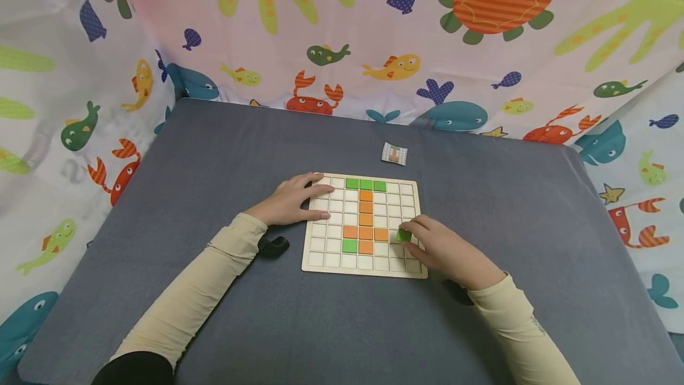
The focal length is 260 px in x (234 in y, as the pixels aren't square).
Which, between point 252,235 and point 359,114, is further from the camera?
point 359,114

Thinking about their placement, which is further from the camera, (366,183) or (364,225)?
(366,183)

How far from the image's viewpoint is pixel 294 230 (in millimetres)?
472

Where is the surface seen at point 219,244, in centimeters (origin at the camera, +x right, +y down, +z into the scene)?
(-17.6, 8.4, 37.9)

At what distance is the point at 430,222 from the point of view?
1.318 ft

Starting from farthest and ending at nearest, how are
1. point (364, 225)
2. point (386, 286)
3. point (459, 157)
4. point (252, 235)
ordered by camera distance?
1. point (459, 157)
2. point (364, 225)
3. point (386, 286)
4. point (252, 235)

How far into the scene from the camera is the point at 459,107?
59.1cm

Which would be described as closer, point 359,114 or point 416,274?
point 416,274

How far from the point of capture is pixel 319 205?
1.655 feet

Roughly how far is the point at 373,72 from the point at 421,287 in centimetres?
47.2

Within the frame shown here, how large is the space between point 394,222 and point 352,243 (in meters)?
0.095

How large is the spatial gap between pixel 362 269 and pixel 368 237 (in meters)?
0.064

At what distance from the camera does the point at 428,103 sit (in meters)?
0.594

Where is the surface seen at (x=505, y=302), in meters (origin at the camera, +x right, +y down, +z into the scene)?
(0.207, 0.153, 0.325)

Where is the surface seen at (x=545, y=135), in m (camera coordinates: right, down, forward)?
(0.514, -0.160, 0.649)

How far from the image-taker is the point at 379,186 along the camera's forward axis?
1.779 feet

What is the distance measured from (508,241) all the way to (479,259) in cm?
21.3

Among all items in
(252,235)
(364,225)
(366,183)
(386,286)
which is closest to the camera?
(252,235)

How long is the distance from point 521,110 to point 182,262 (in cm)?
77.2

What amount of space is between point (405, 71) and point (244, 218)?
0.453 m

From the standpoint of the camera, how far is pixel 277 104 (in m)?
0.629

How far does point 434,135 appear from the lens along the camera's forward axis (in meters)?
0.647

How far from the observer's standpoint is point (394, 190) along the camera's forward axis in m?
0.542
